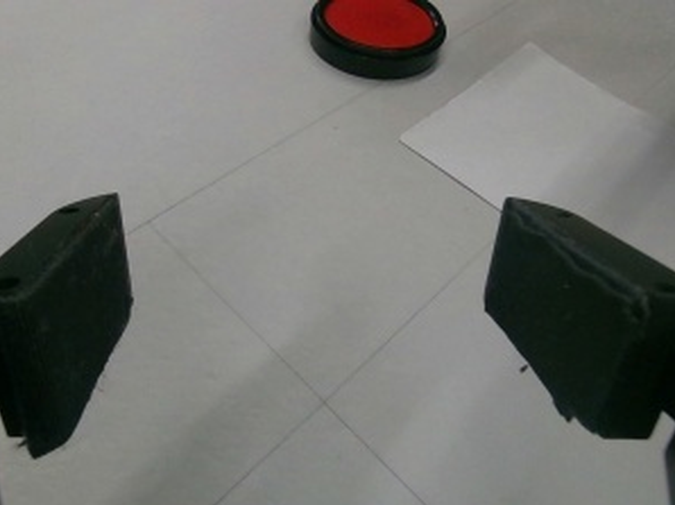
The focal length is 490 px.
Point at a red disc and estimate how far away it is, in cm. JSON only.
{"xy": [381, 23], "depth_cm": 24.7}
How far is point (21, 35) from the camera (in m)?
0.245
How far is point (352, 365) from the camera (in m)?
0.155
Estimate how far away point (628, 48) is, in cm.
27.0
